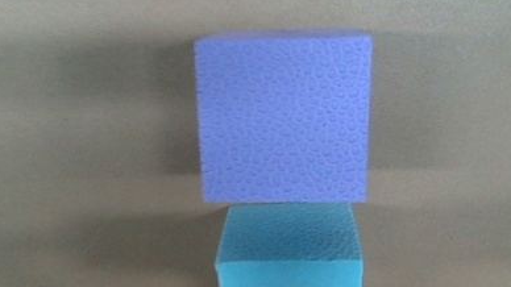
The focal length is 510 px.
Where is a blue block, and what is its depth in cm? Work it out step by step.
Location: (283, 95)
Opposite edges: (199, 116), (368, 116)
Apparent size = 368 - 199 = 169 px
Actual size ~ 5.8 cm
Depth = focal length * actual size / apparent size = 510 * 5.8 / 169 = 17.5 cm
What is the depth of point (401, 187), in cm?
24.4
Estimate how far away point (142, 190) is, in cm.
25.6
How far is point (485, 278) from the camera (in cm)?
25.5
